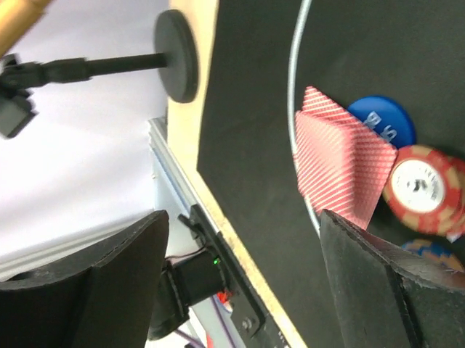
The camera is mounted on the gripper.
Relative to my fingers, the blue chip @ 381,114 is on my right.
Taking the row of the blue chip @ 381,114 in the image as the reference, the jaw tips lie below it.
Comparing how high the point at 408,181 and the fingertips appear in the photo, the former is higher.
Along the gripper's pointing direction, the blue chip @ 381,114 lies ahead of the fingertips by 6.2 cm.
